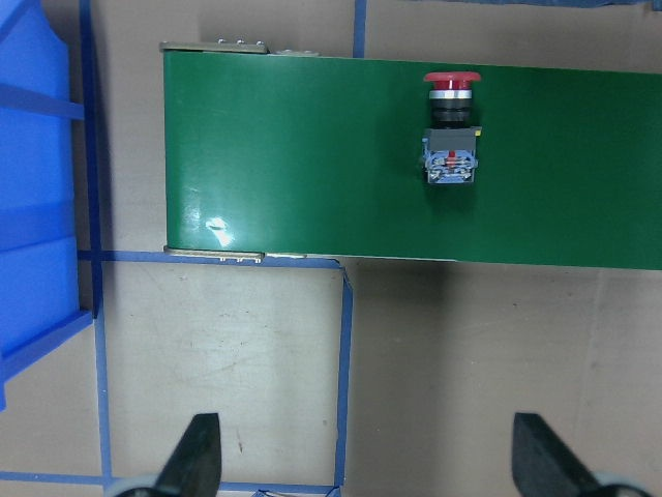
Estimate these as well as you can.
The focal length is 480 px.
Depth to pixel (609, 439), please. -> ~48.6 cm
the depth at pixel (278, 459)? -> ~49.1 cm
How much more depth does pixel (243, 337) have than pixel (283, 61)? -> ~11.3 cm
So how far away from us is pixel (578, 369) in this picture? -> ~47.3 cm
